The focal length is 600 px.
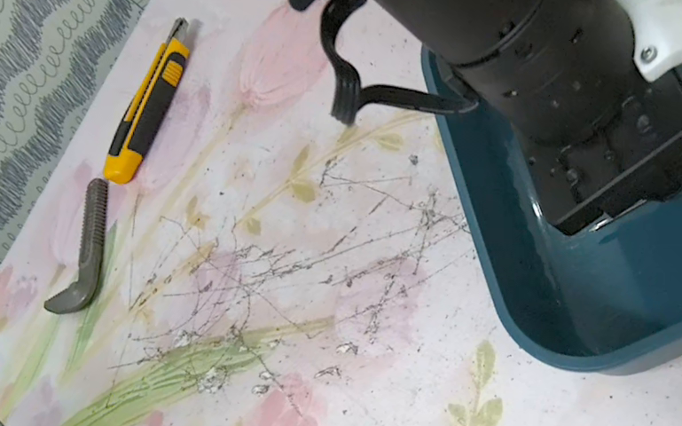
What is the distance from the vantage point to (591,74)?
0.659ft

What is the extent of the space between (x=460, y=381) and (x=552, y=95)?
0.605ft

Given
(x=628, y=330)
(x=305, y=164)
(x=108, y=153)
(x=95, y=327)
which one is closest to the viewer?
(x=628, y=330)

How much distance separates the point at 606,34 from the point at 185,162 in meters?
0.453

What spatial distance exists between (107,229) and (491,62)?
50.5 cm

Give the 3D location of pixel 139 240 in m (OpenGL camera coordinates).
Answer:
(-0.160, -0.028, -0.593)

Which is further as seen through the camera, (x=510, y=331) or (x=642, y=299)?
(x=642, y=299)

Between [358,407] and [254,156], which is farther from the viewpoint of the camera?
[254,156]

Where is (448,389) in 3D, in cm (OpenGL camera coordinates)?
(6.1, -9.5, -33.8)

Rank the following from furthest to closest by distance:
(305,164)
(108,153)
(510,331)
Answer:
(108,153), (305,164), (510,331)

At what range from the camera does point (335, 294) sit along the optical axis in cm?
42.5

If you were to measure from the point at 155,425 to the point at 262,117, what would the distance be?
0.241 metres

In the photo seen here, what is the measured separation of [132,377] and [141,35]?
36.0 cm

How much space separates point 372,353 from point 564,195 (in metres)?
0.199

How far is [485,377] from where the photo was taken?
0.325m

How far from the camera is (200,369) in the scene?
47.9cm

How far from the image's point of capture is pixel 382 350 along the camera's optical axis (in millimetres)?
380

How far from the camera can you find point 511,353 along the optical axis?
1.052 ft

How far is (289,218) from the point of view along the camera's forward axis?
19.09 inches

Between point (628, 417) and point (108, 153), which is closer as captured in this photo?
point (628, 417)

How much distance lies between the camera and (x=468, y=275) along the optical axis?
1.182 ft

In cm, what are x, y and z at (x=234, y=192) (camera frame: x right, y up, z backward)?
(-7.7, 1.2, -54.0)

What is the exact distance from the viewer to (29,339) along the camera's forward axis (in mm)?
637
